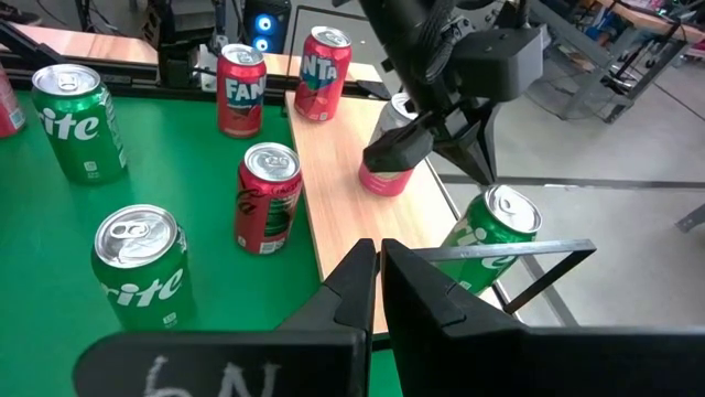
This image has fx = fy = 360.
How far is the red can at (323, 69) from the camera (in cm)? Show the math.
Real size ≈ 12.5 cm
Endpoints: (315, 119), (331, 28)
Size in pixels = √((331 − 315)² + (119 − 28)²) = 92 px
Depth = focal length × real size ÷ size in pixels = 360 × 12.5 ÷ 92 = 48.9 cm
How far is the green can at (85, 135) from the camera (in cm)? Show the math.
Real size ≈ 13.1 cm
Endpoints: (58, 64), (104, 183)
Size in pixels = √((104 − 58)² + (183 − 64)²) = 128 px
Depth = focal length × real size ÷ size in pixels = 360 × 13.1 ÷ 128 = 36.8 cm
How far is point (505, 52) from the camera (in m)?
0.236
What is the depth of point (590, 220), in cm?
206.8
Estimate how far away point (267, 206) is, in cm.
34.9
